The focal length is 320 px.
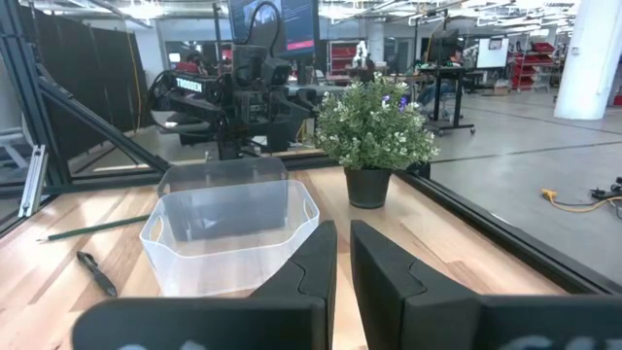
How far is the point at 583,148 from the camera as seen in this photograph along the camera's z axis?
12.268ft

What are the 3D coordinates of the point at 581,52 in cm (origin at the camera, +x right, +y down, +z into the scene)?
(352.8, -162.5, 408.5)

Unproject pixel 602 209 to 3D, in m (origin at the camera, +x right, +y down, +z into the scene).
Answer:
(2.168, 0.241, 2.333)

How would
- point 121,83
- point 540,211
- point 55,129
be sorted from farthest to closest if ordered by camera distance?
point 121,83 → point 540,211 → point 55,129

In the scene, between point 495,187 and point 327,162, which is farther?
point 495,187

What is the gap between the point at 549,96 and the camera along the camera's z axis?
505.7 centimetres

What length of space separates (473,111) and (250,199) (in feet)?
18.979

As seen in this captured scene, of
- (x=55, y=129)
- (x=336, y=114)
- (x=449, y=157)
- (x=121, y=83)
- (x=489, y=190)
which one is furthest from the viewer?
(x=121, y=83)

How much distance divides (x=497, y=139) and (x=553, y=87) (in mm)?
1915

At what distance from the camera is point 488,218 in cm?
47.1

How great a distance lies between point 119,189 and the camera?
68.6 centimetres

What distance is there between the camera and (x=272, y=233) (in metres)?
0.482

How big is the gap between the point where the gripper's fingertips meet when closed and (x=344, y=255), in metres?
0.331

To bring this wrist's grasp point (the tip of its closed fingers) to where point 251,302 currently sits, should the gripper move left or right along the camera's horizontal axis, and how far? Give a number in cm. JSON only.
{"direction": "left", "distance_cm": 1.8}

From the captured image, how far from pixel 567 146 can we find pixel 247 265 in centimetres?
471.1

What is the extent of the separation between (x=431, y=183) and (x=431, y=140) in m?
0.146

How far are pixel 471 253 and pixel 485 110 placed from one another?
566.3 cm

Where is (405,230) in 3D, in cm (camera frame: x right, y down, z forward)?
(14.4, 8.2, 48.4)

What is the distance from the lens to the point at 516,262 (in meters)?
0.397

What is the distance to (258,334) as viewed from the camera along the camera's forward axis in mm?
37

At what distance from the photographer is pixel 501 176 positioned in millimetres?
3006

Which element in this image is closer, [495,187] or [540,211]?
[540,211]

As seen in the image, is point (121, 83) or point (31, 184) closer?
point (31, 184)

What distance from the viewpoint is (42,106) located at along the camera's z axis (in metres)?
0.602

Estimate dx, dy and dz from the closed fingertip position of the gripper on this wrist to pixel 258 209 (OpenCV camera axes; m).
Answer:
(-0.089, 0.028, 0.351)

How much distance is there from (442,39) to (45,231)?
468.5cm

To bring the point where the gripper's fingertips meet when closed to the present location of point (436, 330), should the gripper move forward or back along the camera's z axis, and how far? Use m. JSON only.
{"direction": "back", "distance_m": 0.059}
